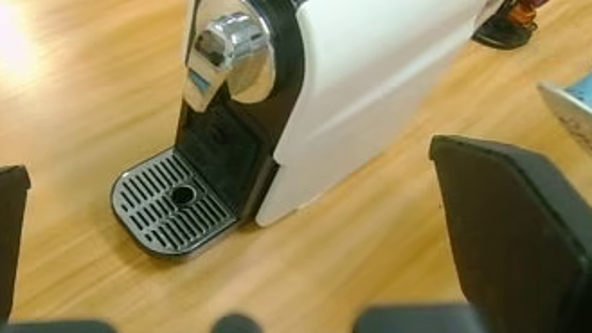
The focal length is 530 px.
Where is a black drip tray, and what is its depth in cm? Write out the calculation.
Pixel: (170, 209)
Opposite edges: (134, 168), (202, 247)
Span in pixels = sqrt((202 - 134)**2 + (247 - 168)**2) = 104 px
True span ~ 8.3 cm
Distance from the camera = focal length * true span / span in pixels = 530 * 8.3 / 104 = 42.3 cm
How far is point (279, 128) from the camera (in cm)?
32.0
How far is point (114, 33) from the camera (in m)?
0.525
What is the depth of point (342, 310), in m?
0.419
